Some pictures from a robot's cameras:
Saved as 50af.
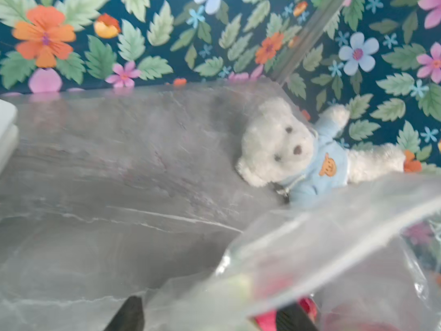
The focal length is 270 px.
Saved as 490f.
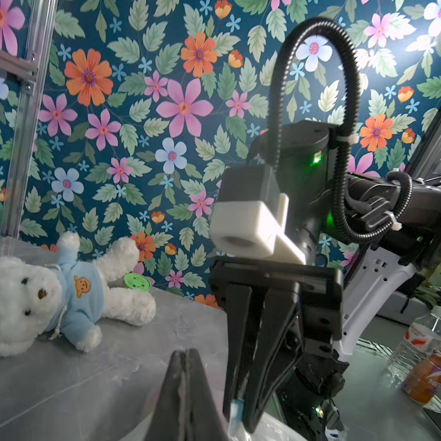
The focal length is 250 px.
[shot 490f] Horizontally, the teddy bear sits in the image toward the left.
